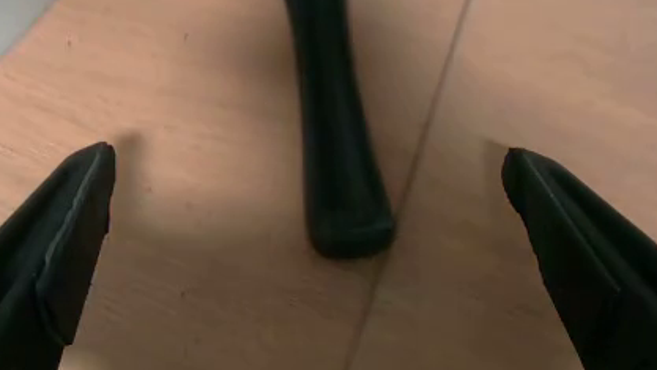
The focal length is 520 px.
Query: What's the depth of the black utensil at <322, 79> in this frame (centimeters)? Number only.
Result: 16.8
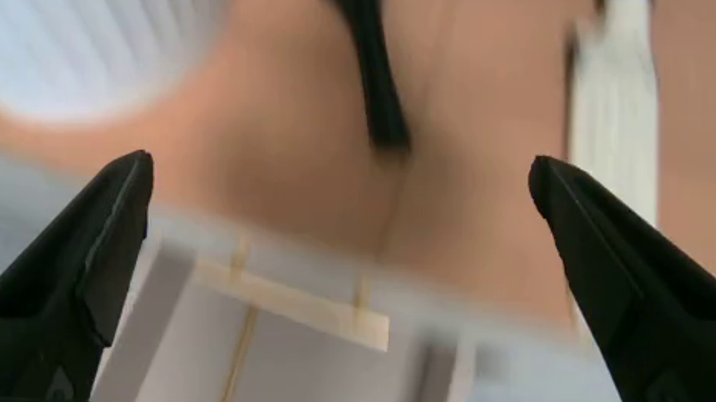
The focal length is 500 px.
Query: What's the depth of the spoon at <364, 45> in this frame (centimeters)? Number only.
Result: 30.8
